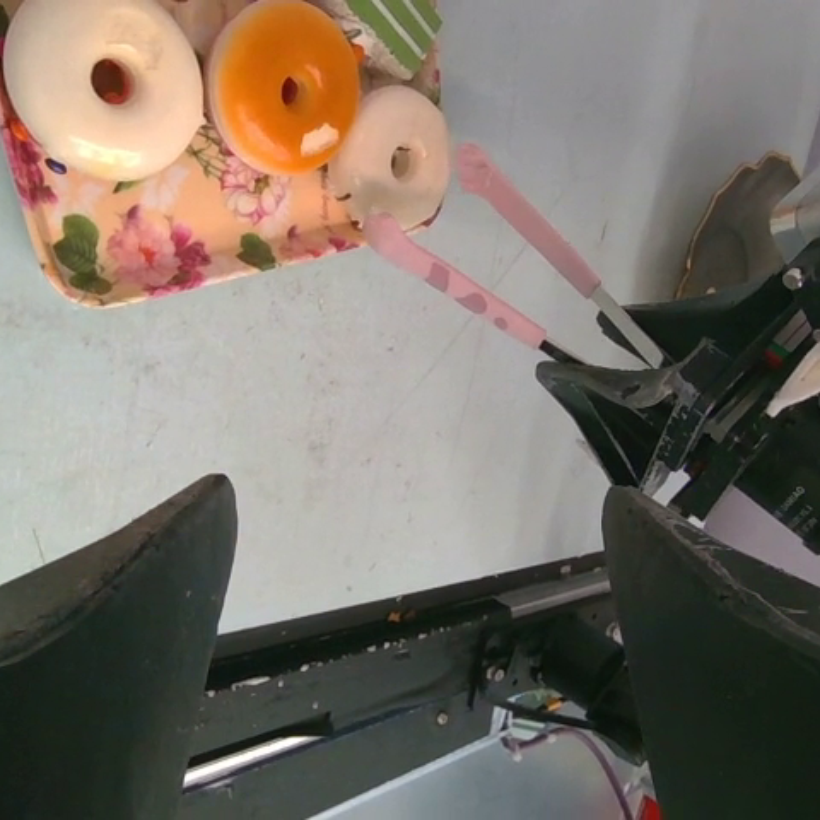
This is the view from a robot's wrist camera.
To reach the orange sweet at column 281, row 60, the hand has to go left.
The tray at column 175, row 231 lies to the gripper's left.
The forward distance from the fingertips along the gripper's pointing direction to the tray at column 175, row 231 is nineteen centimetres.
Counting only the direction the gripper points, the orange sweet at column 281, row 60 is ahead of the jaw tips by twenty-two centimetres.
